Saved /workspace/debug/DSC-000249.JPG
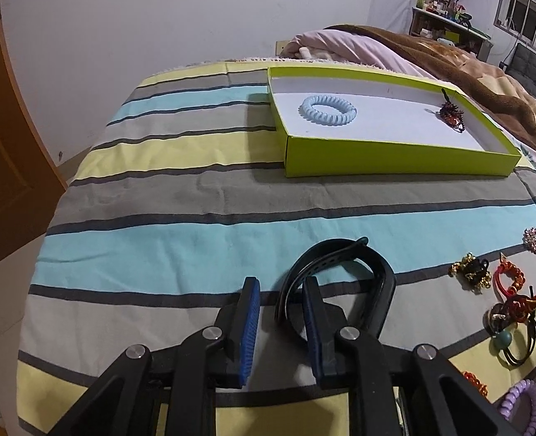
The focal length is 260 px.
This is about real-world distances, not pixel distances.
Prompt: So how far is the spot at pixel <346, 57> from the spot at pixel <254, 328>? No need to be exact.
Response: 652 mm

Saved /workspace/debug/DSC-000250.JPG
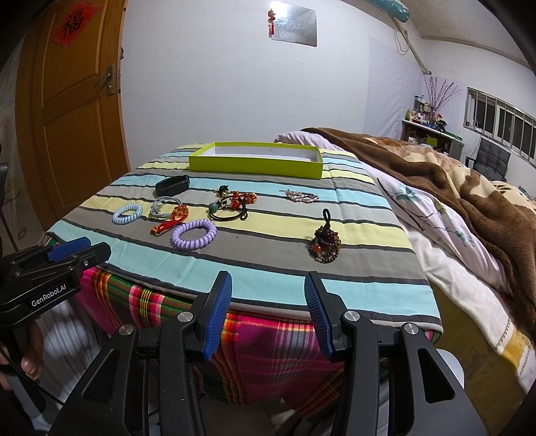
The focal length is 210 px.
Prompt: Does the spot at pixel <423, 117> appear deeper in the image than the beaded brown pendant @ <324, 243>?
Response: Yes

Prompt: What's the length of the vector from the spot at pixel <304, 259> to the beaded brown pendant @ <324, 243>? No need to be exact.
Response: 26 mm

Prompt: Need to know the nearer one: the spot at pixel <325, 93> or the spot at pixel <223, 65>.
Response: The spot at pixel <223, 65>

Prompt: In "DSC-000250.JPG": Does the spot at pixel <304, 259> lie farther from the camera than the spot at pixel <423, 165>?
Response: No

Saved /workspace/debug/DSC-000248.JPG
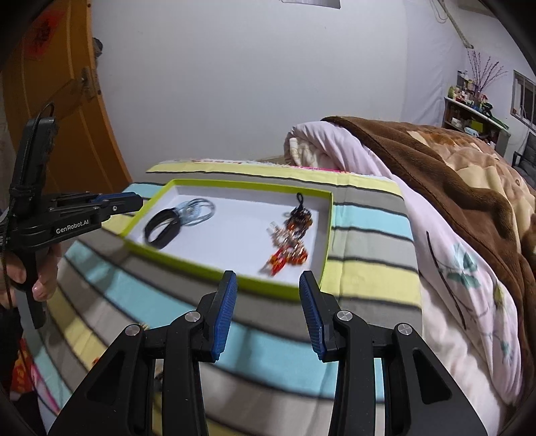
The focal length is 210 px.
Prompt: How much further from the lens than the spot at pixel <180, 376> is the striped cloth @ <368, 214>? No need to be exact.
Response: 227 mm

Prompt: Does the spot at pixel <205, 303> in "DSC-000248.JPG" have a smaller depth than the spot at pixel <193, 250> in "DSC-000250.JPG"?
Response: Yes

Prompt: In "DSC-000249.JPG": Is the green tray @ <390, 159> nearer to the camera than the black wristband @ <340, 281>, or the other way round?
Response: The black wristband

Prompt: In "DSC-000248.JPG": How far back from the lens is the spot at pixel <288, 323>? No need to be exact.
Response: 182 mm

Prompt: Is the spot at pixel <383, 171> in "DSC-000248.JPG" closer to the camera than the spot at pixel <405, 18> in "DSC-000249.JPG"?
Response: Yes

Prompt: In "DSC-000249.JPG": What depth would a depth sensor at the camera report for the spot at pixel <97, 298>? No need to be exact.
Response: 121 mm

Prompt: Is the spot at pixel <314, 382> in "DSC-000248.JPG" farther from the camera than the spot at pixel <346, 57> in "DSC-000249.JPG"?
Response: No

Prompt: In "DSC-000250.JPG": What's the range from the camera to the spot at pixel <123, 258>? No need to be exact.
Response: 189 mm

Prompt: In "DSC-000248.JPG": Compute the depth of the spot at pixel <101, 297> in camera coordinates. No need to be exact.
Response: 207 mm

